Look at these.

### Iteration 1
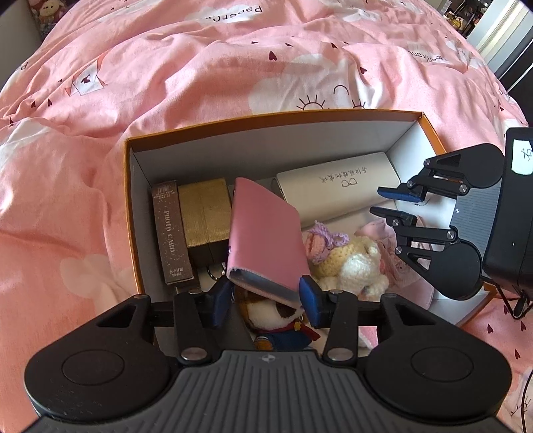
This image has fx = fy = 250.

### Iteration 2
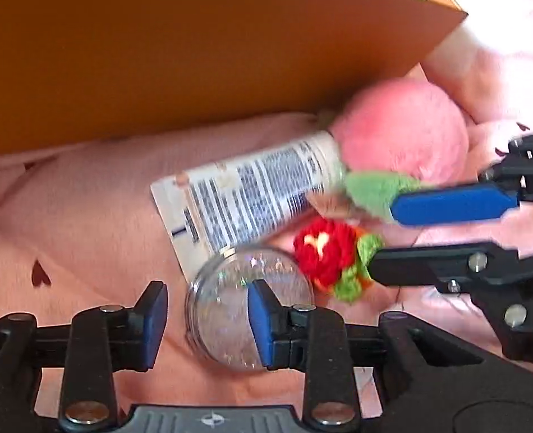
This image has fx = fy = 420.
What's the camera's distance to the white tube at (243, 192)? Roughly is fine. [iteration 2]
23 cm

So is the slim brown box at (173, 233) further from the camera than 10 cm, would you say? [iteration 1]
Yes

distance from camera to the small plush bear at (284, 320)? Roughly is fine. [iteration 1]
19 cm

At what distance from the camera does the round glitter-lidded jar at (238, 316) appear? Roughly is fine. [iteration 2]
21 cm

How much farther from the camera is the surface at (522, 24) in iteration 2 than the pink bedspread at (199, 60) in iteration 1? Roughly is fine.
6 cm

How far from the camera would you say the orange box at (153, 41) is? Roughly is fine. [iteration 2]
15 cm

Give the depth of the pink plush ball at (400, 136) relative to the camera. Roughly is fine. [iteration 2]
22 cm

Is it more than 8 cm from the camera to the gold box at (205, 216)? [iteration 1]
Yes

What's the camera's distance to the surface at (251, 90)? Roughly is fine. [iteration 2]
22 cm

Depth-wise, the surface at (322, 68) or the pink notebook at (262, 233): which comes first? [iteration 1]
The pink notebook at (262, 233)

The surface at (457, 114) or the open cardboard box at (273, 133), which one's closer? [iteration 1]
The open cardboard box at (273, 133)

